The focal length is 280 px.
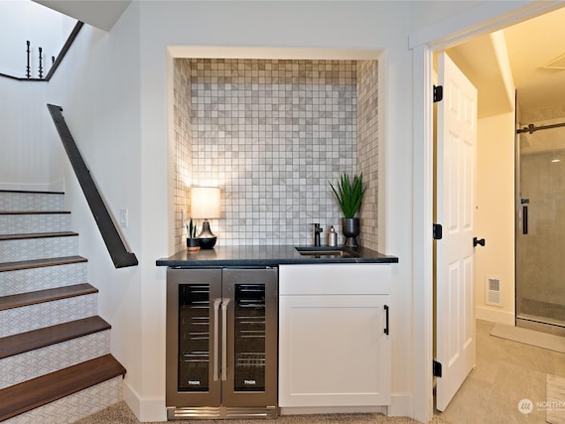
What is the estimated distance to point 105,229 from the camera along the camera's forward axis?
1654mm

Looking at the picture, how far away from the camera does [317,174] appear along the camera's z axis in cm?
228

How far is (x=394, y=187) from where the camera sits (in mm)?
1708

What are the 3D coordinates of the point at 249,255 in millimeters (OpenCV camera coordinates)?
(-206, 270, 1716)

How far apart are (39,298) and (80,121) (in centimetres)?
144

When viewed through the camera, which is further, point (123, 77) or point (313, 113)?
point (313, 113)

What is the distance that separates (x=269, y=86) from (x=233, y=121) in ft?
1.32

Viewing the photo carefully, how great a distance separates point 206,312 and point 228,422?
64cm

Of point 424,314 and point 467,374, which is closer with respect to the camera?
point 424,314

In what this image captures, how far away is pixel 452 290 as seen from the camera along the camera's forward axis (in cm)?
179

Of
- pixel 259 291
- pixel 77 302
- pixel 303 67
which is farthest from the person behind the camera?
pixel 303 67

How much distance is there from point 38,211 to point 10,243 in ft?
2.16

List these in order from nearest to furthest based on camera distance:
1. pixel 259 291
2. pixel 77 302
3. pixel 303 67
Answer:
pixel 259 291, pixel 77 302, pixel 303 67

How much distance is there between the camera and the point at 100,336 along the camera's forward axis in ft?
5.86

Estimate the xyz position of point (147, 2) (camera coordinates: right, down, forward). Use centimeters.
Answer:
(-80, -123, 160)

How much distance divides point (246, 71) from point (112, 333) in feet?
7.03

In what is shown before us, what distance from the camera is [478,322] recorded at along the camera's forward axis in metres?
3.13

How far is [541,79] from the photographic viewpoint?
285 centimetres

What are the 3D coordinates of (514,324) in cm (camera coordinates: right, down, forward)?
(246, 119, 302)

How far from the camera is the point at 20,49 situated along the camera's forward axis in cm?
332

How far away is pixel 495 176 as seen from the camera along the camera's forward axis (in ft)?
10.4

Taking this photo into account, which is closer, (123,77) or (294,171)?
(123,77)

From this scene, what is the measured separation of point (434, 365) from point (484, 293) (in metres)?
2.04
